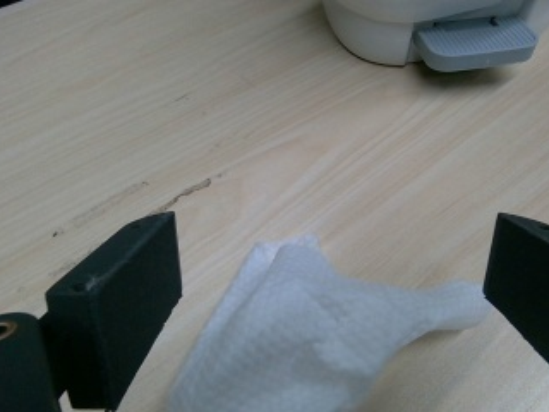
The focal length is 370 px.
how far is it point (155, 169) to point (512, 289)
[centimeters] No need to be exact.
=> Around 19 cm.
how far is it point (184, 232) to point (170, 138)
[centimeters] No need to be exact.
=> Around 7 cm.
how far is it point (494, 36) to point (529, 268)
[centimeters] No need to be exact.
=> Around 20 cm.
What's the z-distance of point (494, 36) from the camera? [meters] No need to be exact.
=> Around 0.22 m.
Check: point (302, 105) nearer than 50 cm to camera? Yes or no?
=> Yes.
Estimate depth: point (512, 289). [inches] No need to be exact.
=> Around 3 in.
